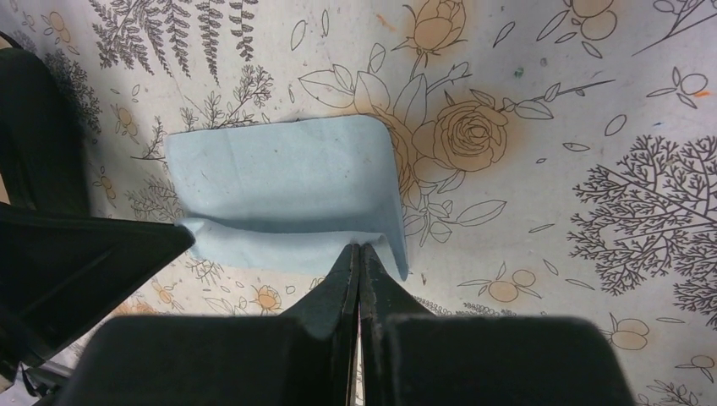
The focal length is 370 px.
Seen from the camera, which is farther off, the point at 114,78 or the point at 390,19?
The point at 114,78.
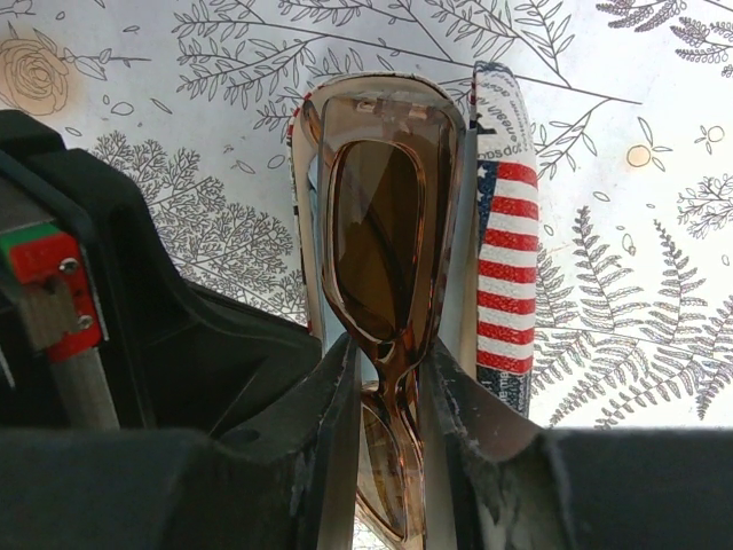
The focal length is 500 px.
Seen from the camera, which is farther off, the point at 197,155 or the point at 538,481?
The point at 197,155.
